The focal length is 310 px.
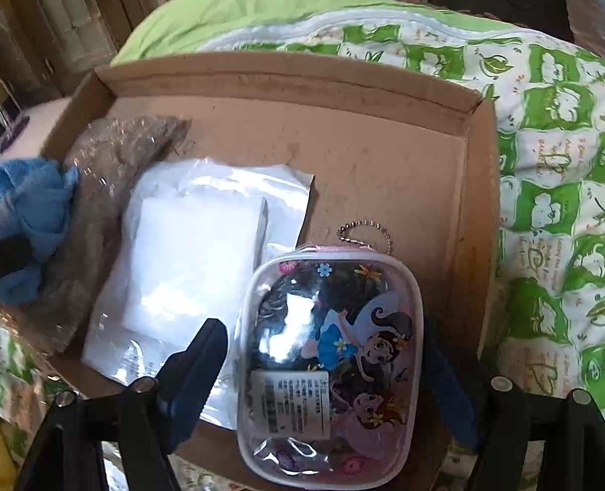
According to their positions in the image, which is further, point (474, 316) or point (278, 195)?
point (278, 195)

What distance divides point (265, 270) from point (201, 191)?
69mm

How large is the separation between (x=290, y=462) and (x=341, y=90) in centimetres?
18.6

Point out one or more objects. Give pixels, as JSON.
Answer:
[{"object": "quilt", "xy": [598, 204]}, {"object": "clear cartoon pouch", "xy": [331, 367]}]

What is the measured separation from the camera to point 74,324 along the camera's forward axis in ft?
0.468

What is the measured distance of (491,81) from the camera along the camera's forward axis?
0.158 metres

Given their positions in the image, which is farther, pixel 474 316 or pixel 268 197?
pixel 268 197

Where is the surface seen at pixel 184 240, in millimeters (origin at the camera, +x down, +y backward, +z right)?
(-3, -152, -61)

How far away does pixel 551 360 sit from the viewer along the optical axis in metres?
0.102

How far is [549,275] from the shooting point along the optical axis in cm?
13.4

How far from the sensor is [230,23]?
0.728 ft

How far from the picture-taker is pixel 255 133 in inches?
6.90

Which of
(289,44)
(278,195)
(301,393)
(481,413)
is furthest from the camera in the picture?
(289,44)

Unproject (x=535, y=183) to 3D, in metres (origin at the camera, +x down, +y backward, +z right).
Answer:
(-0.035, -0.134, 0.132)

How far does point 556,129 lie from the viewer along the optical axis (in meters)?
0.109

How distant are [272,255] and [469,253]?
0.092 meters

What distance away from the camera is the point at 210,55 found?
15.9 centimetres

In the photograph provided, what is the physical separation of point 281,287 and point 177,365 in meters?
0.049
